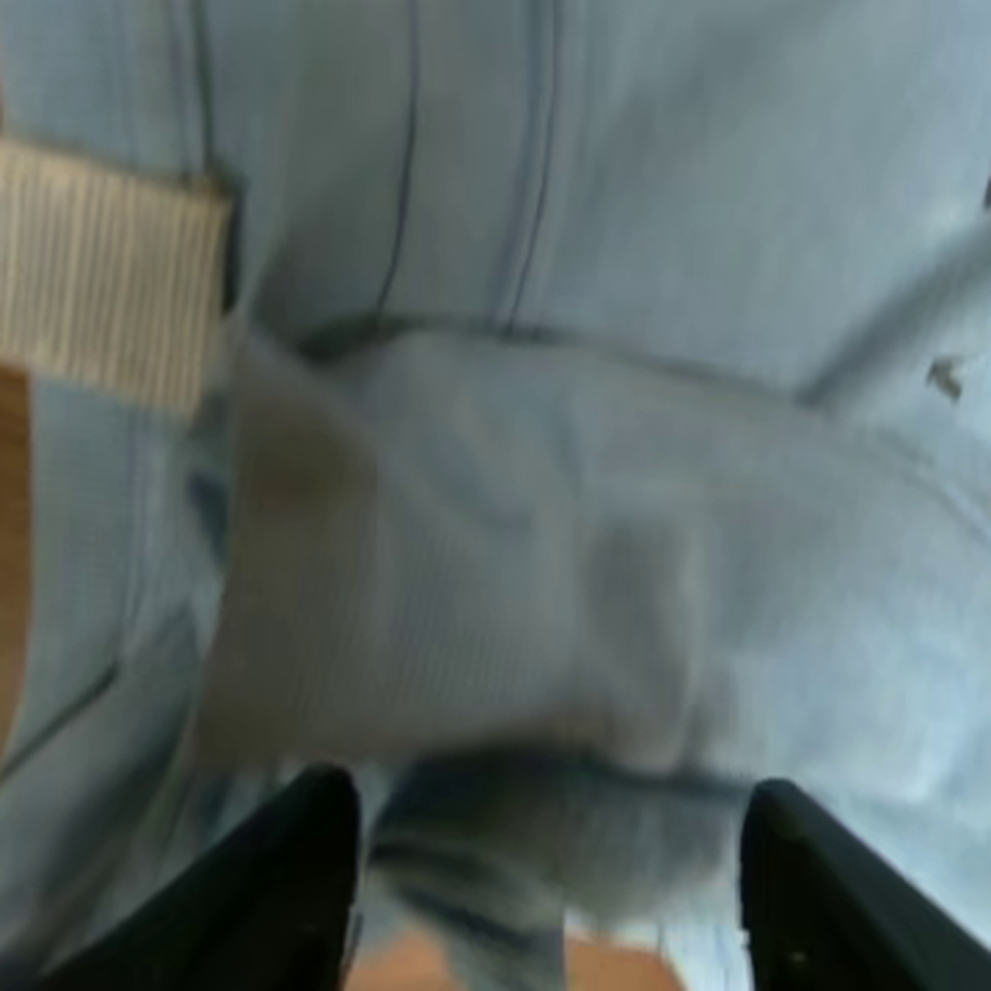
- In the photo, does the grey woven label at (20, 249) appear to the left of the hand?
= Yep
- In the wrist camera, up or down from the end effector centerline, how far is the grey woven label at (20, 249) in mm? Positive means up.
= 52
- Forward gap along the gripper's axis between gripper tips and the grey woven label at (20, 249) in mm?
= 40
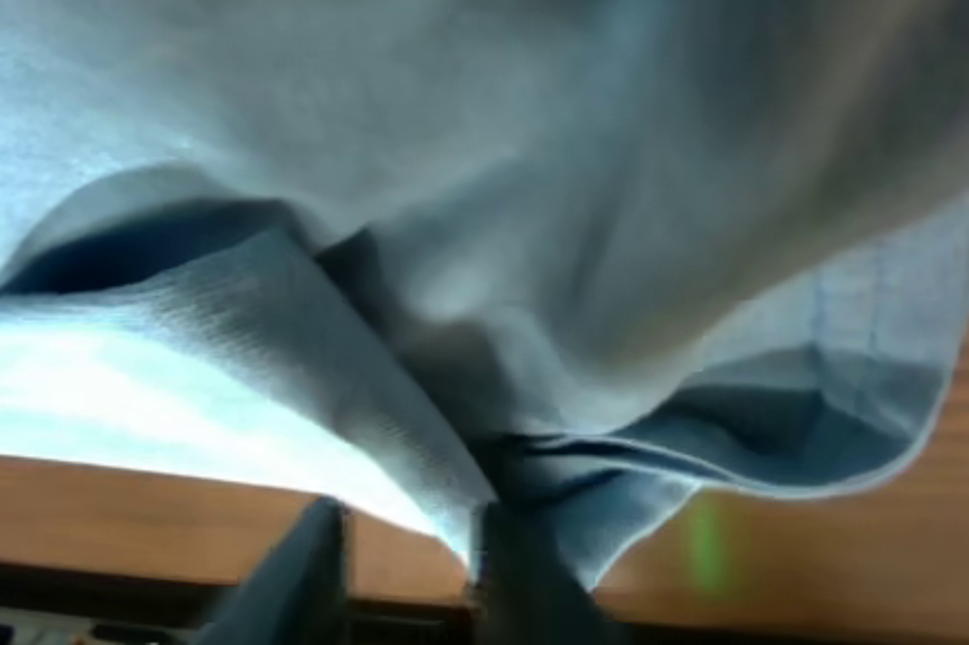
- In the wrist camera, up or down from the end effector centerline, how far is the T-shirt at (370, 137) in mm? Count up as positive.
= 51
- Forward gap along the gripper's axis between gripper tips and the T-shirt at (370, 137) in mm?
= 6
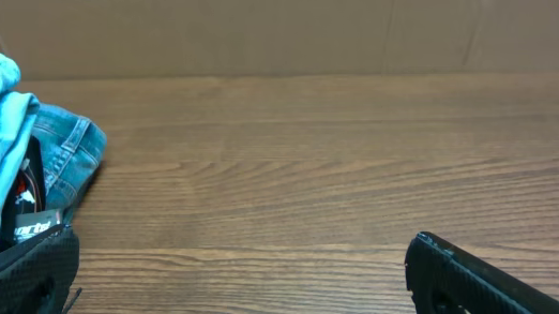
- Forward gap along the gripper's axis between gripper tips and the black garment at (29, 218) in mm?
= 123
